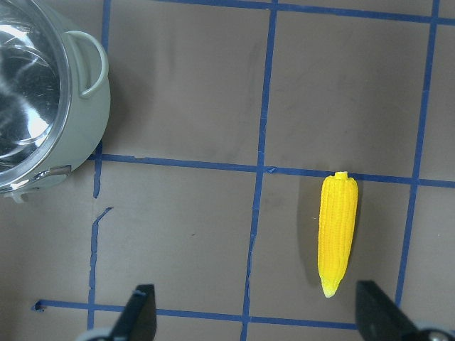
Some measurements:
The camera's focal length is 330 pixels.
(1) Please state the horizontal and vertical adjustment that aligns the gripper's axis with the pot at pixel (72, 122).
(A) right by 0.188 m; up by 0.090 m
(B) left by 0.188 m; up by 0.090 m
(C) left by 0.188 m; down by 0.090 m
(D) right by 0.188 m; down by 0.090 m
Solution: B
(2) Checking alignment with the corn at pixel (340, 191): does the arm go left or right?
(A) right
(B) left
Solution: A
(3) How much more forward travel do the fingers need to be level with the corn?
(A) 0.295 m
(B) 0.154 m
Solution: A
